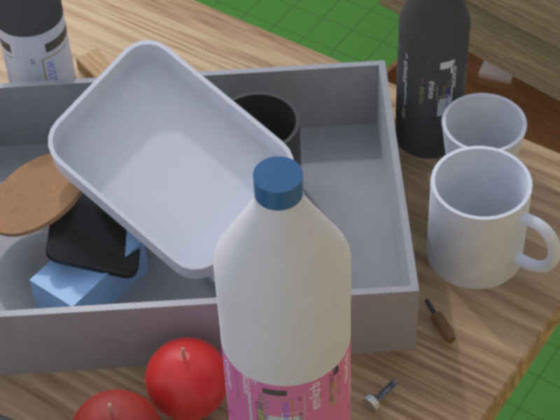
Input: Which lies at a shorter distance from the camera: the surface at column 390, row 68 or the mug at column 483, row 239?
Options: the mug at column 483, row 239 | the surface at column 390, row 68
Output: the mug at column 483, row 239
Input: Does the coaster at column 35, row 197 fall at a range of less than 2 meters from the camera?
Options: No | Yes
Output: Yes
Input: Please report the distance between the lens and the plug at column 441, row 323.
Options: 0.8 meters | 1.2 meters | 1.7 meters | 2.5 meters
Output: 1.2 meters
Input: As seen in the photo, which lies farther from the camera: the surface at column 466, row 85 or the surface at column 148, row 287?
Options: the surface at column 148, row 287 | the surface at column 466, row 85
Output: the surface at column 466, row 85
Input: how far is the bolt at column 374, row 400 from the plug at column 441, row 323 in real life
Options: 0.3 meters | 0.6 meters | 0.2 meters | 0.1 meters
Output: 0.1 meters
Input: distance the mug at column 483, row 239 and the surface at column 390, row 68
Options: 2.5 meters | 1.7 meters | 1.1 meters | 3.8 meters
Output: 1.1 meters
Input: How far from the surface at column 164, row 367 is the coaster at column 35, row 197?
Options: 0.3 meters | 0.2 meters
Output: 0.2 meters
